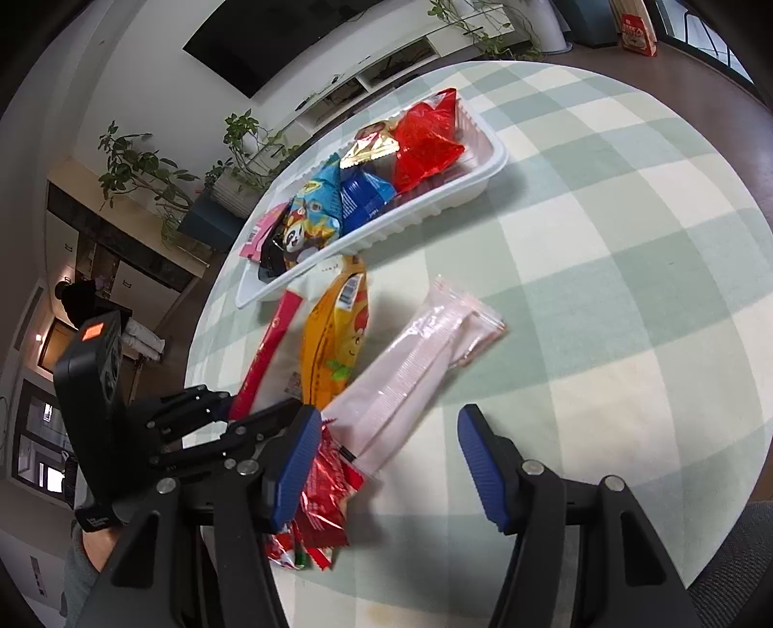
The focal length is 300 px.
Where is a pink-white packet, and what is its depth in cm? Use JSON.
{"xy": [374, 415], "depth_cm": 14.4}
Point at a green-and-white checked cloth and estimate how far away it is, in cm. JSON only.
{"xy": [618, 245], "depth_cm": 11.2}
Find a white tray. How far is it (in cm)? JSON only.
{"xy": [463, 181], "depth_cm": 15.5}
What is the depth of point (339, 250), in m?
0.209
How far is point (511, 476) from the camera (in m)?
0.068
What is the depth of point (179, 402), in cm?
17.3
